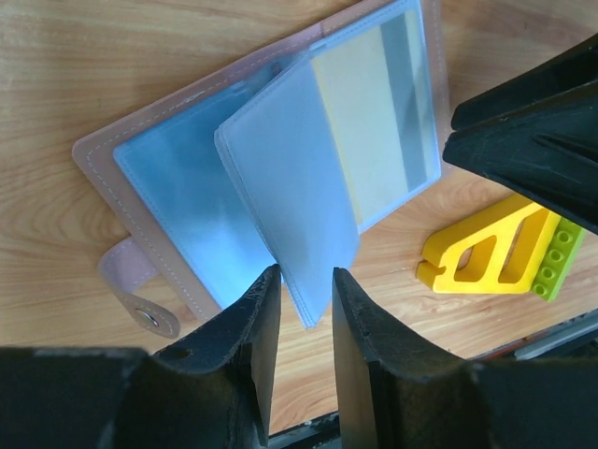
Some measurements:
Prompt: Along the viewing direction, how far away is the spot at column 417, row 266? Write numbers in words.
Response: Ten inches.

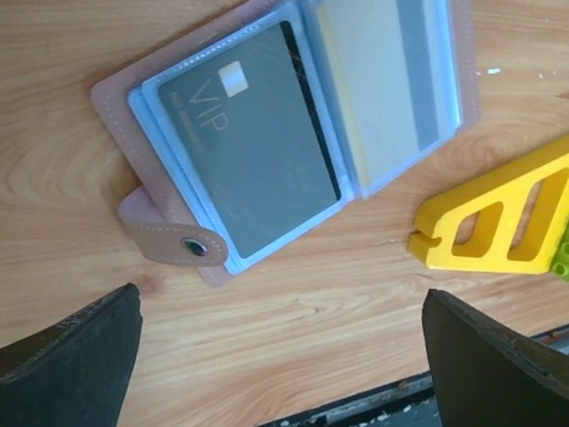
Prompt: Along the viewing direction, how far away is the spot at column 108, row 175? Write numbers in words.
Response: Eight inches.

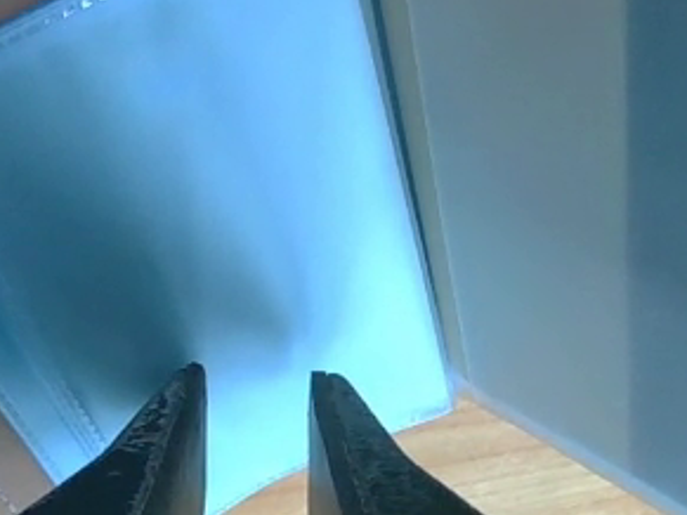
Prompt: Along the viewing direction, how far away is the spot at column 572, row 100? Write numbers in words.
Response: Five inches.

